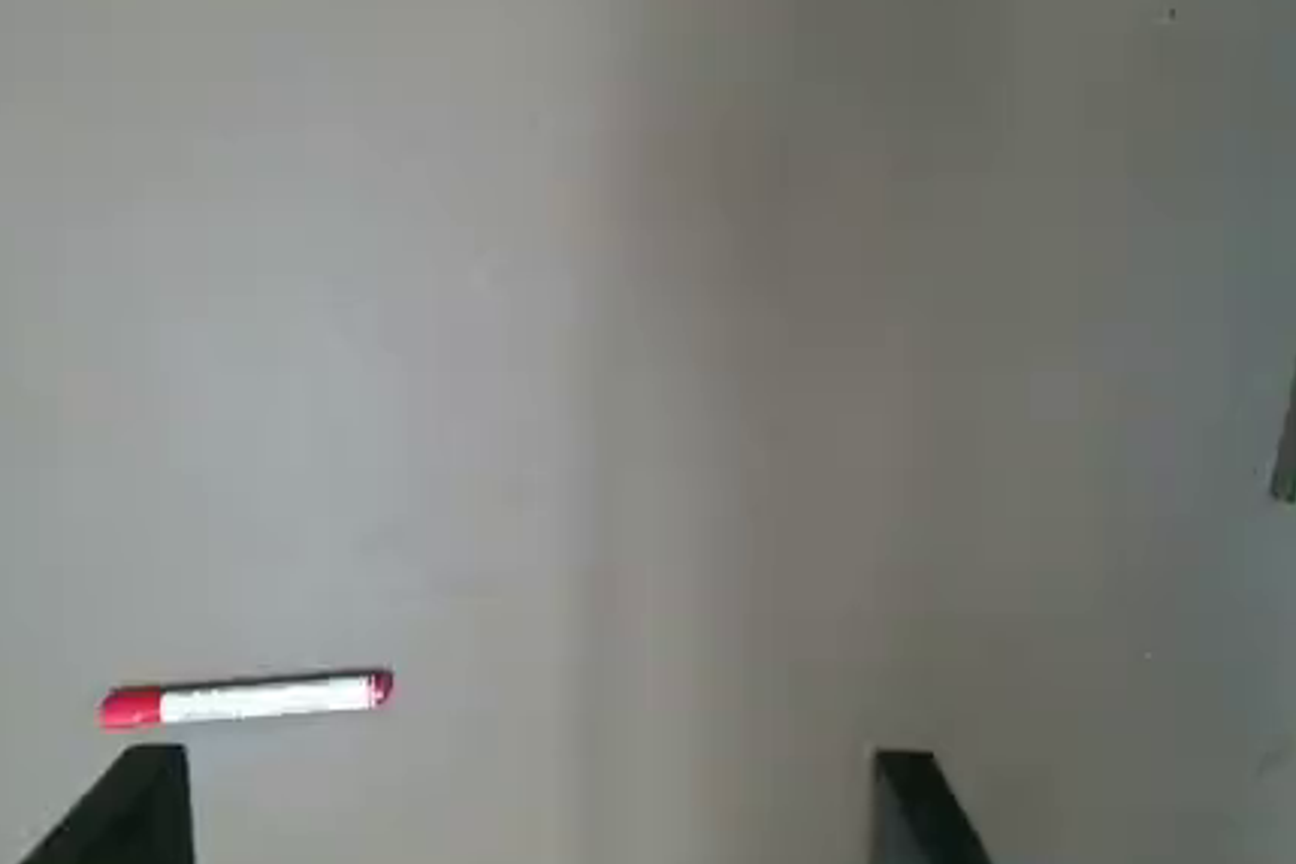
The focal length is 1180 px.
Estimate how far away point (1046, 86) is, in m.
0.553
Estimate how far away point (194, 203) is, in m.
0.548
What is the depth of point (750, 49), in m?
0.544
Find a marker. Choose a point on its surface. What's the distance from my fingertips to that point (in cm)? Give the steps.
Where the fingertips would meet: at (538, 768), depth: about 15.6 cm
Marker: at (134, 705), depth: about 59.8 cm
Forward = object depth - fingertip depth = 59.8 - 15.6 = 44.2 cm
Right of the fingertips: about -23.0 cm
Down from the fingertips: about 11.2 cm
Distance = sqrt(forward^2 + right^2 + down^2) = sqrt(44.2^2 + (-23.0)^2 + 11.2^2) = 51.1 cm
